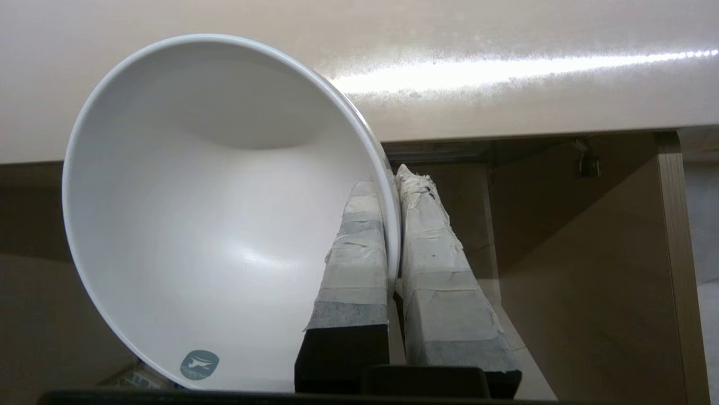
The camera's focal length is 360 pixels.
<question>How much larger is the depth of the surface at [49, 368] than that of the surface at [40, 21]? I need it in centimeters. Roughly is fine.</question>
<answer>79cm</answer>
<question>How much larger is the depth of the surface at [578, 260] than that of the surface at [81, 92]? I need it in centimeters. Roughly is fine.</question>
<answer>14cm</answer>
